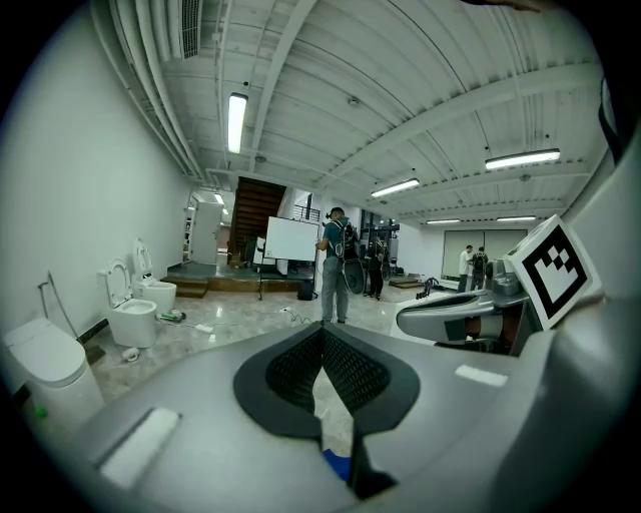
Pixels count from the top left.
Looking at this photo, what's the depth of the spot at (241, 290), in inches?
Somewhere near 117.4 in.
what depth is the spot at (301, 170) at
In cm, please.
Depth: 315.1 cm.
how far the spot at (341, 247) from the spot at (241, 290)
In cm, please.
About 245.4 cm, straight-line.
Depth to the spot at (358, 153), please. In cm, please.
227.8 cm, roughly.
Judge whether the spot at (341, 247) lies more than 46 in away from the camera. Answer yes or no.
Yes
